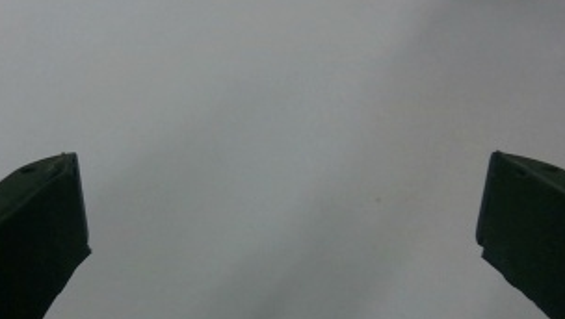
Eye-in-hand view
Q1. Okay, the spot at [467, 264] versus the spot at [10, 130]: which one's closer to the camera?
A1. I'd say the spot at [467, 264].

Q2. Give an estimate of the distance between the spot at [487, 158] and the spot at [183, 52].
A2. Around 17.9 cm, point to point.

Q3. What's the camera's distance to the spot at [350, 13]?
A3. Estimated at 26.1 cm.

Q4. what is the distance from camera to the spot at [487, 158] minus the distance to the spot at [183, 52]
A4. -4.0 cm.

